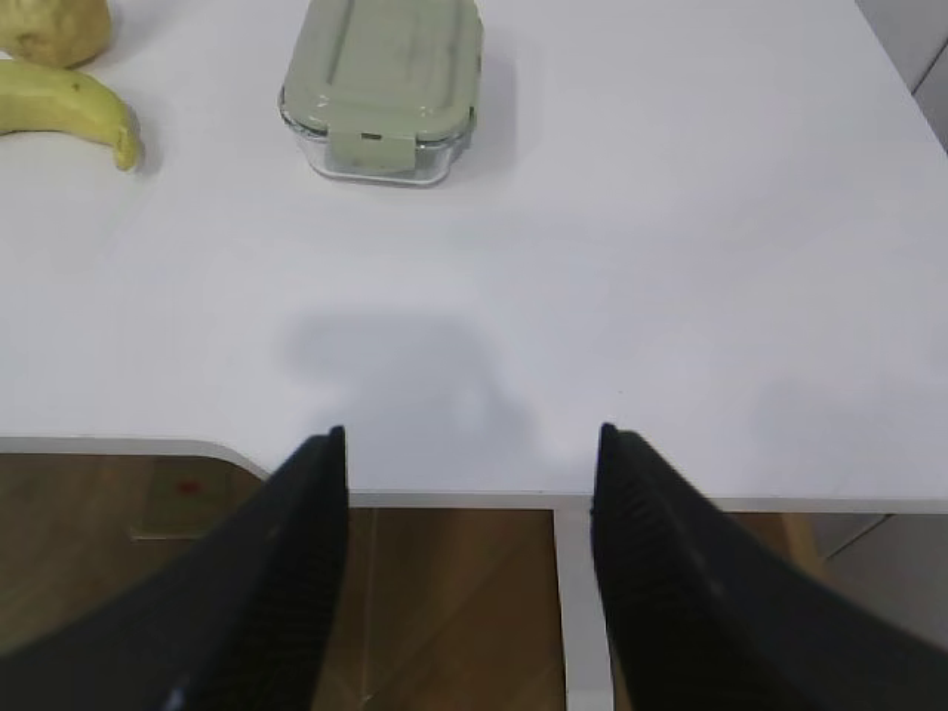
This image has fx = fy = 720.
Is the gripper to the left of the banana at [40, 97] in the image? no
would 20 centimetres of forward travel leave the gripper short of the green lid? yes
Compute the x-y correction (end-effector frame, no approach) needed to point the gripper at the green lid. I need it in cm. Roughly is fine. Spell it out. left by four centimetres; up by three centimetres
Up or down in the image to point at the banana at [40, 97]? up
